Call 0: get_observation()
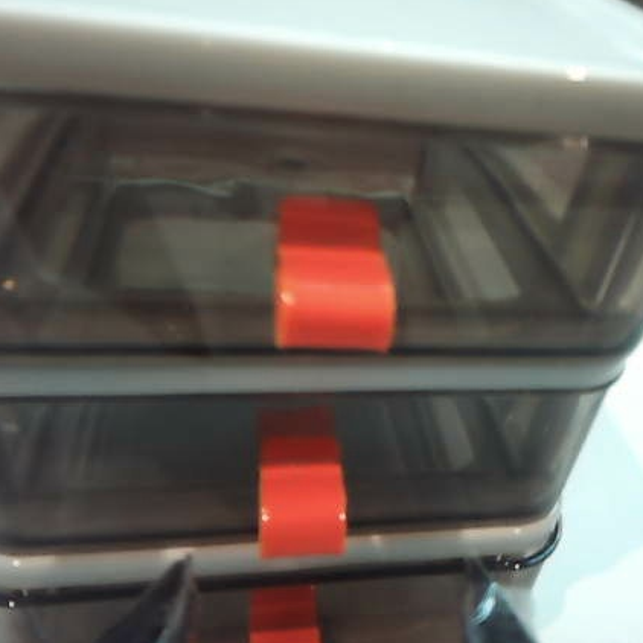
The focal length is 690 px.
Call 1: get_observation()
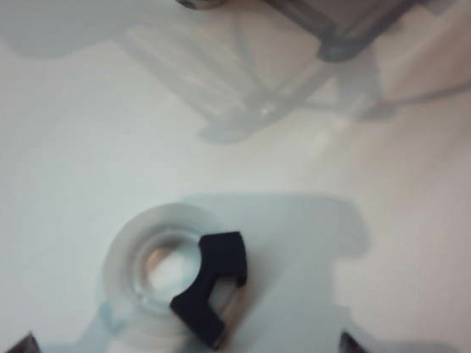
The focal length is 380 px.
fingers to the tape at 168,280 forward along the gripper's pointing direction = 0.051 m
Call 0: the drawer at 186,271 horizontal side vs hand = left
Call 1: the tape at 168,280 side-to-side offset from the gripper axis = left: 0.013 m
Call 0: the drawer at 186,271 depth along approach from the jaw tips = 0.031 m
